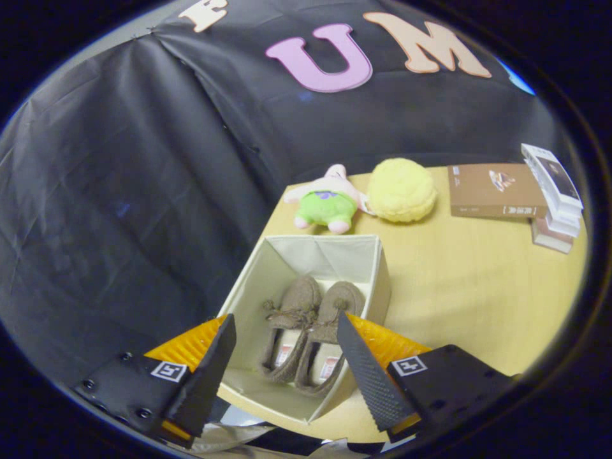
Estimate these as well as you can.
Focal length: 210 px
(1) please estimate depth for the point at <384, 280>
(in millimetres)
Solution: The point at <384, 280> sits about 276 millimetres away.
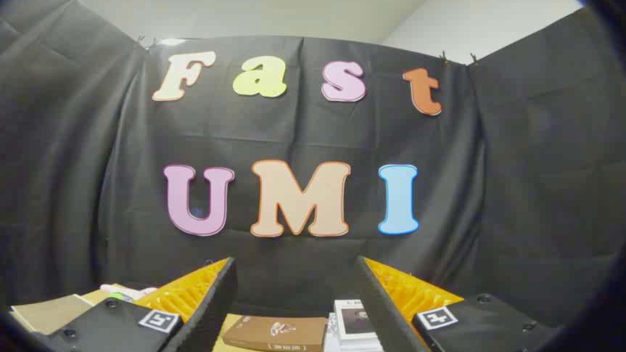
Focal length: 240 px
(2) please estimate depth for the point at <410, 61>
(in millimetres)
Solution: The point at <410, 61> sits about 986 millimetres away.
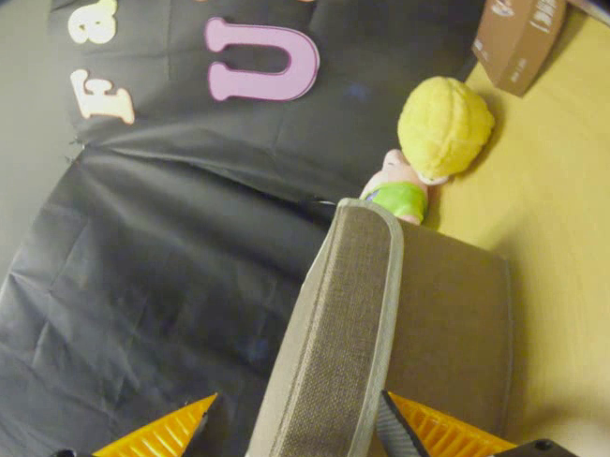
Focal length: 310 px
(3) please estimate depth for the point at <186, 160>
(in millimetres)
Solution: The point at <186, 160> sits about 1042 millimetres away.
